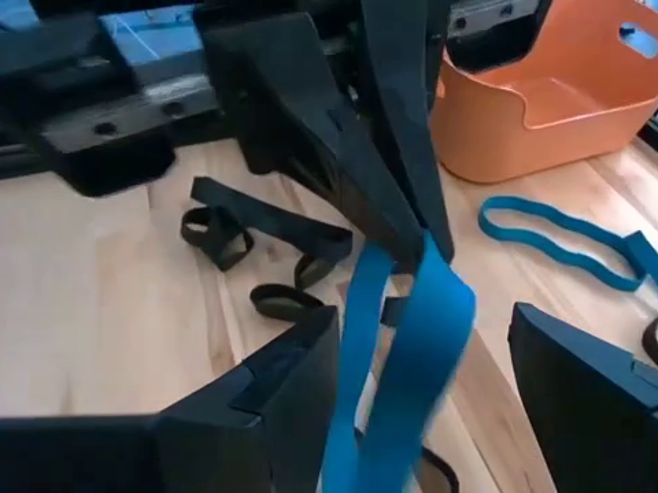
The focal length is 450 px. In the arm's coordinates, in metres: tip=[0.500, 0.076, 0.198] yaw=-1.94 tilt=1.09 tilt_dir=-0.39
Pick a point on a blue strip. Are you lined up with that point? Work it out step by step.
Blue strip: pixel (634, 247)
Where the gripper would land, going straight down: (430, 322)
Gap right in the image ≈ 0.211 m
Gap up in the image ≈ 0.198 m
Image right, in the arm's axes = (cos(yaw), sin(yaw)) = (cos(-1.94), sin(-1.94)) = (-0.361, -0.933)
Image up, in the arm's axes = (-sin(yaw), cos(yaw)) = (0.933, -0.361)
Move = gap right × image right + gap up × image up = 0.211 × (-0.361, -0.933) + 0.198 × (0.933, -0.361) = (0.109, -0.268) m
Target = tip + move = (0.500, 0.076) + (0.109, -0.268) = (0.609, -0.192) m
Distance to move = √(0.109² + (-0.268)²) = 0.289 m
Lined up (within 0.02 m)? 0.289 ≥ 0.02, so no
